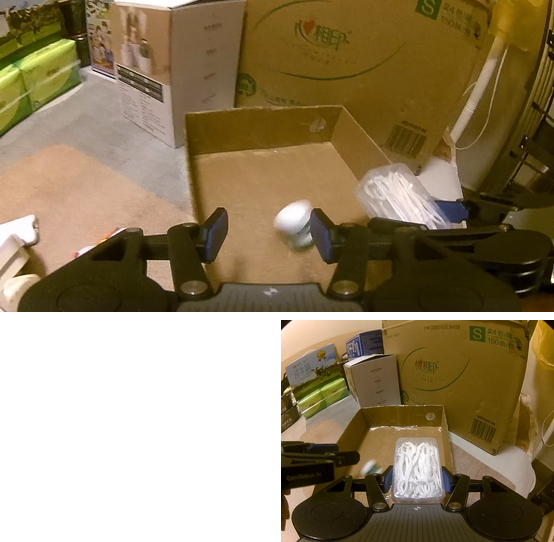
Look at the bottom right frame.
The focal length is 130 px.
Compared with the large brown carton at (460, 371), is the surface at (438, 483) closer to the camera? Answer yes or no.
yes

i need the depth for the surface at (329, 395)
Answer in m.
around 0.475m

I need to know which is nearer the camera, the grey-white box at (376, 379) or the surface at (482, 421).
the surface at (482, 421)

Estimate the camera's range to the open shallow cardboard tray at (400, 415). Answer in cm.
around 31.6cm

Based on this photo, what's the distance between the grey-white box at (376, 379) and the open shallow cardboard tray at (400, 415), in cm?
around 12.4cm

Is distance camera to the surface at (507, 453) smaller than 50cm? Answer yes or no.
yes

